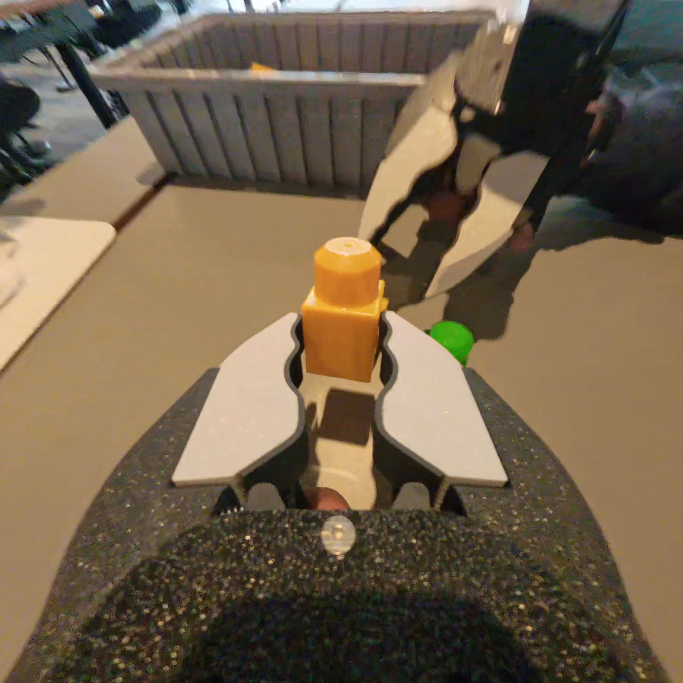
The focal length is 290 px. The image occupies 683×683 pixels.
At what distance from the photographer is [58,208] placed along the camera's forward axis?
1.093 ft

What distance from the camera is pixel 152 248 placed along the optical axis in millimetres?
290

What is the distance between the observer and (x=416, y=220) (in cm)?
30.3

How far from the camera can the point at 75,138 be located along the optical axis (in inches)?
84.99

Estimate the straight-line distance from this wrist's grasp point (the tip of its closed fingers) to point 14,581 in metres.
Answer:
0.218

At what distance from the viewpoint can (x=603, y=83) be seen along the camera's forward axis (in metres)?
0.146

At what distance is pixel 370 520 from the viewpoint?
51mm

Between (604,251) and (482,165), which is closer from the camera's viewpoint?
(482,165)

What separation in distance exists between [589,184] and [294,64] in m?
0.452

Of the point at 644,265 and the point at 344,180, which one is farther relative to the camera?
the point at 344,180

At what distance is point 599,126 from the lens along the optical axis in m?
0.207

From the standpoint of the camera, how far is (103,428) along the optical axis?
0.192 meters

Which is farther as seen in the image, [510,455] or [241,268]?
[241,268]

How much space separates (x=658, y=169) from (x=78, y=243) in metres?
0.532

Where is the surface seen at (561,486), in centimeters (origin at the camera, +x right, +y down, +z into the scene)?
(4.6, 3.0, 6.0)

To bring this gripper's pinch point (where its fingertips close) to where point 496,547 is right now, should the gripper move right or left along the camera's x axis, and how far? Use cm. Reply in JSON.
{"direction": "right", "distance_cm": 2.6}

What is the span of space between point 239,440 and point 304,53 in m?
0.583

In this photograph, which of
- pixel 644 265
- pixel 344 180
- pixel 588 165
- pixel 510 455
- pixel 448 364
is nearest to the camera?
pixel 510 455

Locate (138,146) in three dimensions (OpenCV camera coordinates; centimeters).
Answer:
(-29.2, -28.2, 41.4)

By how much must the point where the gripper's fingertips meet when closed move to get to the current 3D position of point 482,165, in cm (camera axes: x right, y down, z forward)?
(9.2, -10.3, 4.3)

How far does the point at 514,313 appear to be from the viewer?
233 mm

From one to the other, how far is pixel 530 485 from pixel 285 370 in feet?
0.225

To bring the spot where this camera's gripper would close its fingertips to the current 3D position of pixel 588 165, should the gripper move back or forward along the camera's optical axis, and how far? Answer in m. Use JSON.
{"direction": "forward", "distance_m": 0.094}

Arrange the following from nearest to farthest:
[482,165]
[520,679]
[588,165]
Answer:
[520,679], [482,165], [588,165]

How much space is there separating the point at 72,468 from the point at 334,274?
208mm

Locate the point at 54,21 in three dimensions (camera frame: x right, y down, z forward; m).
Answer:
(-1.249, -1.394, 1.247)

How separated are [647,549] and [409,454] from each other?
0.184m
